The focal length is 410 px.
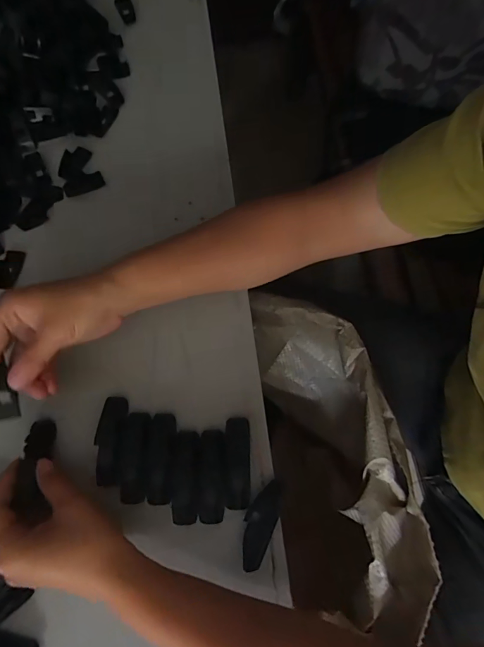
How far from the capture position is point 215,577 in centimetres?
34.4

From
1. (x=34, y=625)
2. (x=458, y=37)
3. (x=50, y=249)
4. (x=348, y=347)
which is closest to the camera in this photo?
(x=34, y=625)

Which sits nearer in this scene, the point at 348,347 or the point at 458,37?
the point at 348,347

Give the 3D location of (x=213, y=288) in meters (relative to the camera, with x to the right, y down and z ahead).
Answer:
(-0.027, -0.032, 0.384)

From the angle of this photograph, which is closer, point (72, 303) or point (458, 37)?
point (72, 303)

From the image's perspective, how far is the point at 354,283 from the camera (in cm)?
60.5

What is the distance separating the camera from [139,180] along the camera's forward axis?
447 millimetres

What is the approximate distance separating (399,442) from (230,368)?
0.672ft

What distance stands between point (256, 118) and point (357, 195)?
0.95 metres

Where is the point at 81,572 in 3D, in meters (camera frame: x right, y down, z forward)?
(-0.108, 0.168, 0.277)

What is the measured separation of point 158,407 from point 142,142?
0.961 ft

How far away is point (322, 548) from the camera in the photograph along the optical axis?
20.72 inches

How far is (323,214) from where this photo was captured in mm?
346

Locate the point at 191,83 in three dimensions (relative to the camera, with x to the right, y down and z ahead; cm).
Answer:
(-6.0, -28.3, 49.0)

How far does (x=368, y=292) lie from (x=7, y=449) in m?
0.49

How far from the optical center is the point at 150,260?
346 millimetres

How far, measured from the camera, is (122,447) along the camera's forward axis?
34.8 cm

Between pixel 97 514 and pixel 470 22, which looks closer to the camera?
pixel 97 514

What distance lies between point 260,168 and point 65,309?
3.391 ft

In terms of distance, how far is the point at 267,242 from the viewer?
0.36 m

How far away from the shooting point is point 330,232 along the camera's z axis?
1.180 feet

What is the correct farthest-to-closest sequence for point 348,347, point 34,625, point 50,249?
point 348,347 → point 50,249 → point 34,625

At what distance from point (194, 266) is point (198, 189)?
12.6 cm
